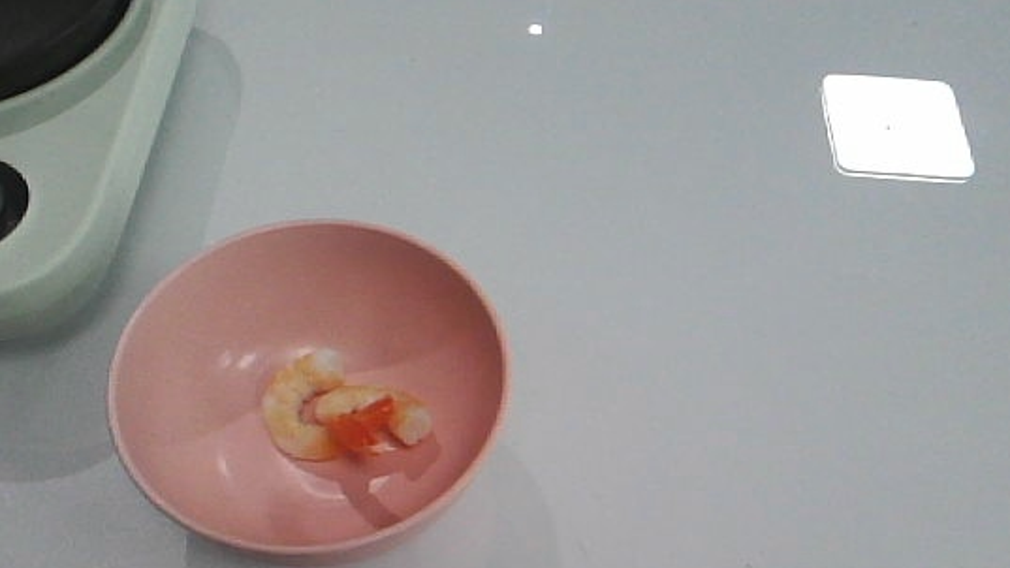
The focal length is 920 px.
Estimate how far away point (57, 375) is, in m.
0.379
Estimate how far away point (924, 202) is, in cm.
44.1
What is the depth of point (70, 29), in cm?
37.6
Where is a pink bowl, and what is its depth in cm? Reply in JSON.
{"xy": [360, 290], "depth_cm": 35.8}
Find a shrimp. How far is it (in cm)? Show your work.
Location: (318, 373)
Opposite edges: (299, 457), (304, 354)
Span in the image = sqrt((304 - 299)^2 + (457 - 354)^2) = 103 px
Physical span: about 4.1 cm
Distance = focal length * physical span / span in the image = 920 * 4.1 / 103 = 36.6 cm
